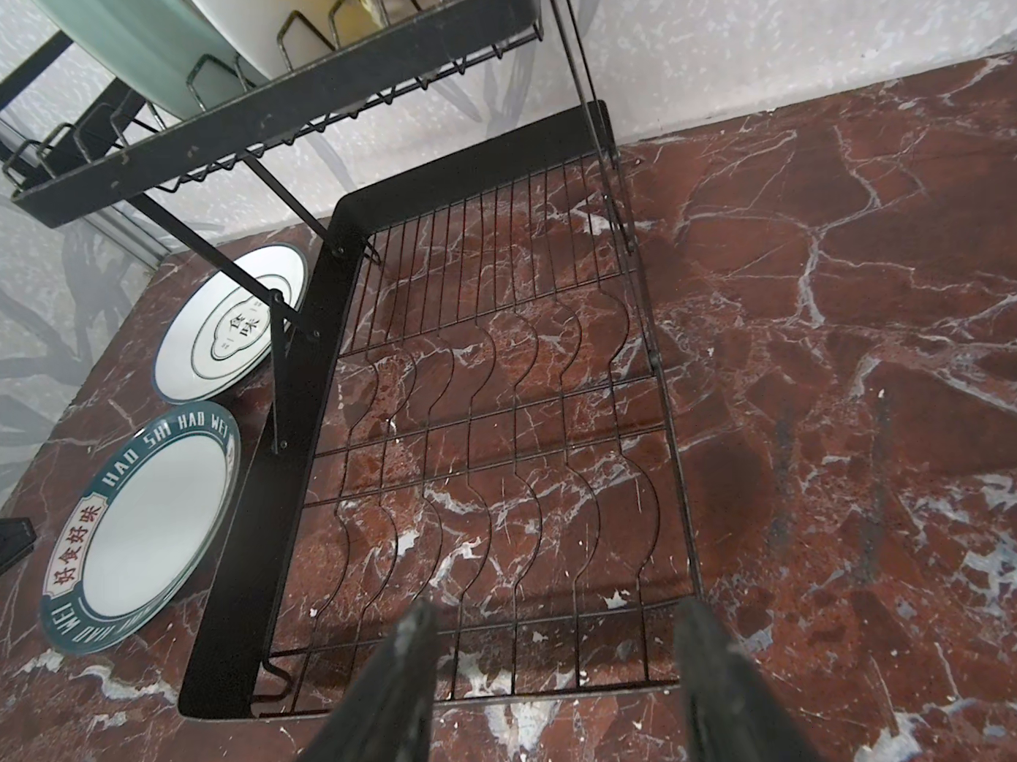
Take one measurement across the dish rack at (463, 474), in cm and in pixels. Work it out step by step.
True size ≈ 31.6 cm
Edges: (285, 75), (480, 703)
Apparent size = √((480 − 285)² + (703 − 75)²) = 658 px
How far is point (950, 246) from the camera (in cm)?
33.1
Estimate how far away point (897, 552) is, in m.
0.26
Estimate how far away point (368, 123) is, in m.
0.57
